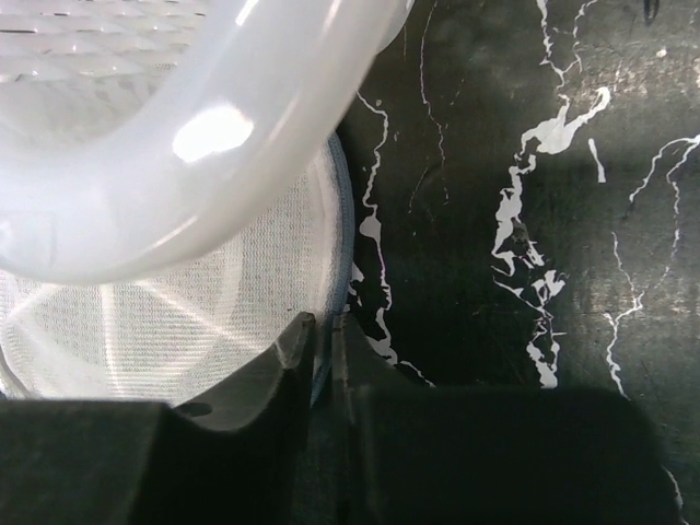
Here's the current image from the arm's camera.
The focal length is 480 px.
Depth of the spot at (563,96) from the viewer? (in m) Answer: Approx. 0.119 metres
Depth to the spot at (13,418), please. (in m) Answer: Approx. 0.032 metres
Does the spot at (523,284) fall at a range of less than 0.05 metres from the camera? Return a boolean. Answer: False
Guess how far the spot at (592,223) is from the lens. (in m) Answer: Approx. 0.122 metres
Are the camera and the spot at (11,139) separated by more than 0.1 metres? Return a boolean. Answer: False
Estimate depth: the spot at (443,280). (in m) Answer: Approx. 0.140 metres
